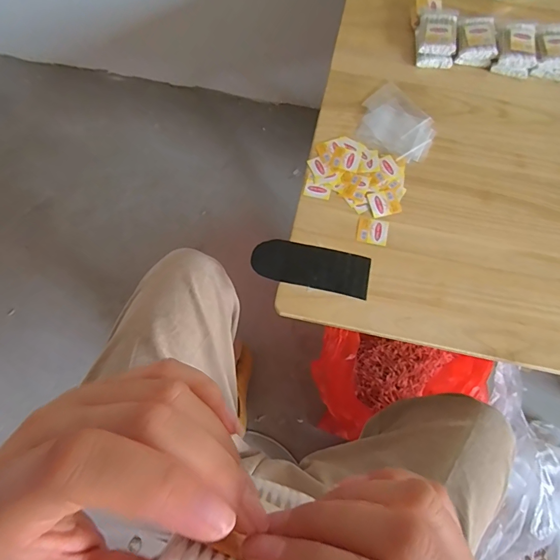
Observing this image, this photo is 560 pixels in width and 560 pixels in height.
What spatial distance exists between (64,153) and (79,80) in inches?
9.70

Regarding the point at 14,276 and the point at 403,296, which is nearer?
the point at 403,296

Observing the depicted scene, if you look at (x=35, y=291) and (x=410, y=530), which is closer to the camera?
(x=410, y=530)

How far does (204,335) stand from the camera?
1.742 feet

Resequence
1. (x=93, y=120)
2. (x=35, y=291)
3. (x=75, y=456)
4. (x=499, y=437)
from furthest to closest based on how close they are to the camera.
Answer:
(x=93, y=120)
(x=35, y=291)
(x=499, y=437)
(x=75, y=456)

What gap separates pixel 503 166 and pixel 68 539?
0.681m

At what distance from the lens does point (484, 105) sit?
2.065 ft

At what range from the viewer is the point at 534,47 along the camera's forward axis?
0.622 meters

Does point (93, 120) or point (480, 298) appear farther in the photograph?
point (93, 120)

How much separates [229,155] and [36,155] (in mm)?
606

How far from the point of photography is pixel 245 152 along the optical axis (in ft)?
3.788

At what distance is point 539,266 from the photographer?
1.820 feet

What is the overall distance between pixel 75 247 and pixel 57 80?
0.563 m

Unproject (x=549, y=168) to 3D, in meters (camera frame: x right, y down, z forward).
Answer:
(0.412, -0.170, 0.603)

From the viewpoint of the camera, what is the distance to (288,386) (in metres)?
0.934

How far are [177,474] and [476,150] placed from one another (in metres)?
0.656

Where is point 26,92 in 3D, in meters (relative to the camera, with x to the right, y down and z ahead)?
(-0.802, -0.595, 1.249)

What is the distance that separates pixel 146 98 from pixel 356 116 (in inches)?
33.90

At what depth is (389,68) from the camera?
661mm

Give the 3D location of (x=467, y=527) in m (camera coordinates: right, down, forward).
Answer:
(0.209, 0.276, 0.440)

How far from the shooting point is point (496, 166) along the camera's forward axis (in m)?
0.608

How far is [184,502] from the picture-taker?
10.9 centimetres

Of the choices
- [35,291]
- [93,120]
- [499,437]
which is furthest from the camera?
[93,120]
